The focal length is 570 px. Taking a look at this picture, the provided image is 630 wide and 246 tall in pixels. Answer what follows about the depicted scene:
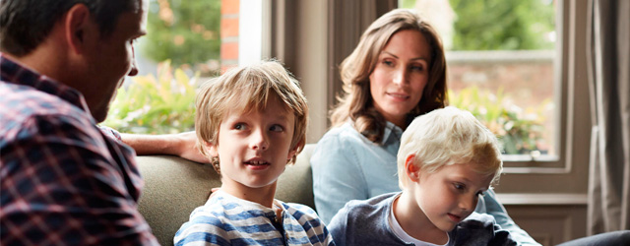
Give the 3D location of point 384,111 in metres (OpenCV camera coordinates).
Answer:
(0.24, -0.04, 1.98)

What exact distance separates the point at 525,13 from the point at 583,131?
925mm

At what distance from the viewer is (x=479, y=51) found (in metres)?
3.34

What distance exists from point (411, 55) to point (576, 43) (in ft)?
4.25

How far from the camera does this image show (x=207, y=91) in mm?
1313

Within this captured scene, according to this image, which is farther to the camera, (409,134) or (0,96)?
(409,134)

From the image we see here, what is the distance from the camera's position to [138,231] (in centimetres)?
68

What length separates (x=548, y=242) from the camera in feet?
9.17

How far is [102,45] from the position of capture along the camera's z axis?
0.80m

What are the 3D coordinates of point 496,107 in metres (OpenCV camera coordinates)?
(0.95, -0.08, 2.98)

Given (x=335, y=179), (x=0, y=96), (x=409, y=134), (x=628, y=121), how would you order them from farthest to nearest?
(x=628, y=121)
(x=335, y=179)
(x=409, y=134)
(x=0, y=96)

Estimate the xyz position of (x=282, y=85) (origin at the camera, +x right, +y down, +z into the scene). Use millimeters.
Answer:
(-75, -86, 1300)

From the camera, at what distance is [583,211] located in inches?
110

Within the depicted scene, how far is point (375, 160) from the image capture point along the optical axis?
1.82 m

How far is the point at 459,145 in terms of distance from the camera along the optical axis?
135 cm

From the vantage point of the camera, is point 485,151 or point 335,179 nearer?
point 485,151

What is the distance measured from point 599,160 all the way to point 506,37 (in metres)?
2.02

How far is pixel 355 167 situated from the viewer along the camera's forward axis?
1798mm

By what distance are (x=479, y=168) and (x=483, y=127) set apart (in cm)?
13

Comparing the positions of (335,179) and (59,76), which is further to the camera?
(335,179)

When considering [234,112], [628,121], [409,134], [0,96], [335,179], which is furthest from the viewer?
[628,121]

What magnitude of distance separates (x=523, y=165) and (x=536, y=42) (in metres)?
1.22

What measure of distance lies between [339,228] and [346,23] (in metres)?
1.26
